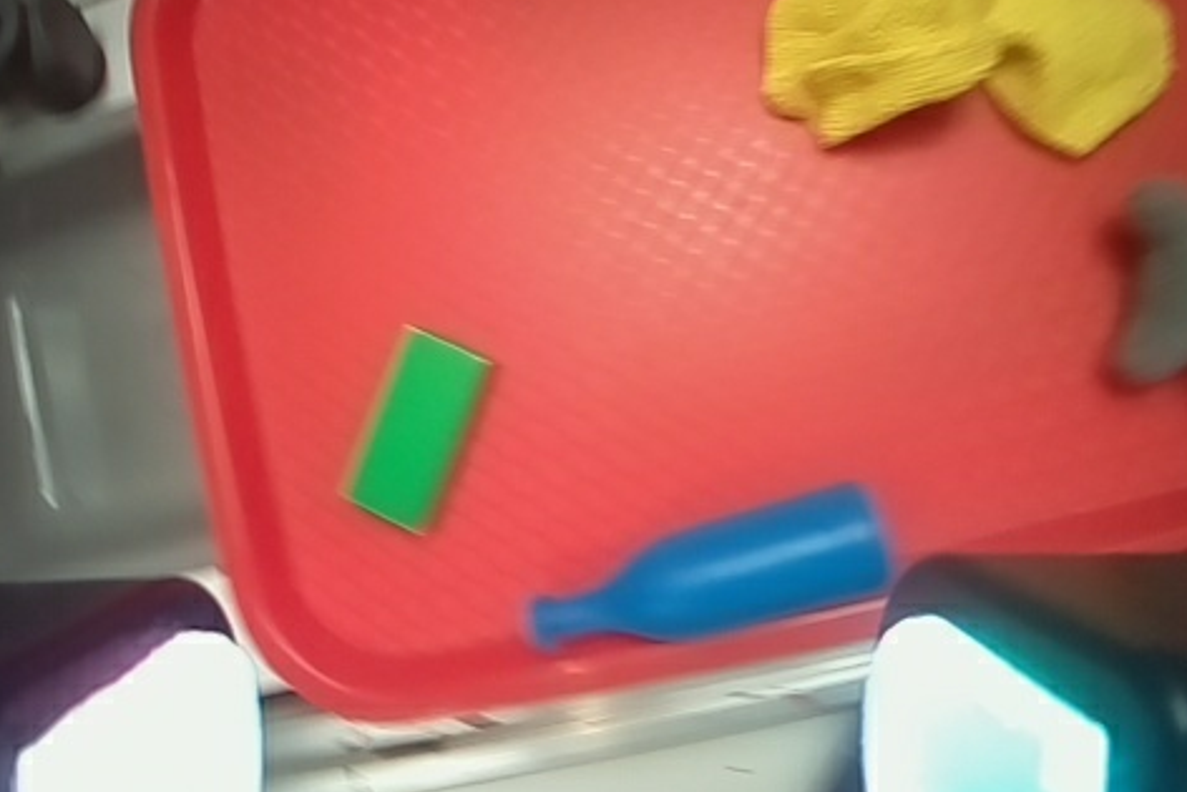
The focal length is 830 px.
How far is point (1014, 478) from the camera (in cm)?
25.7
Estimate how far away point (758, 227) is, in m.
0.276
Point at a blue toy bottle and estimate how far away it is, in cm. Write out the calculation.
Position in the image: (803, 554)
Endpoints: (531, 629), (880, 533)
Span in the image = sqrt((880 - 531)**2 + (629 - 533)**2) = 362 px
Actual span ~ 11.0 cm
Depth = focal length * actual span / span in the image = 830 * 11.0 / 362 = 25.2 cm
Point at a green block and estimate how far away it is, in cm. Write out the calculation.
Position in the image: (421, 416)
Endpoints: (382, 515), (450, 345)
Span in the image = sqrt((450 - 382)**2 + (515 - 345)**2) = 183 px
Actual span ~ 6.2 cm
Depth = focal length * actual span / span in the image = 830 * 6.2 / 183 = 28.1 cm
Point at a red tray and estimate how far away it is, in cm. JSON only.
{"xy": [443, 109], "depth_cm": 30.0}
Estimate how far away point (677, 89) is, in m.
0.284
